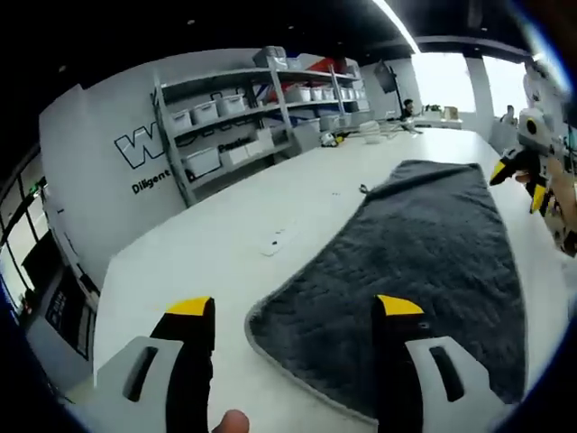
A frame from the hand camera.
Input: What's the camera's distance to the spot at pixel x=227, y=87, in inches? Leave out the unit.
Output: 88.5
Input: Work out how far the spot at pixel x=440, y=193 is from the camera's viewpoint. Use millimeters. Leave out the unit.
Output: 341
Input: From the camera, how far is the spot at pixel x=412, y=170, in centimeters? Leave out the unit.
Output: 47.9
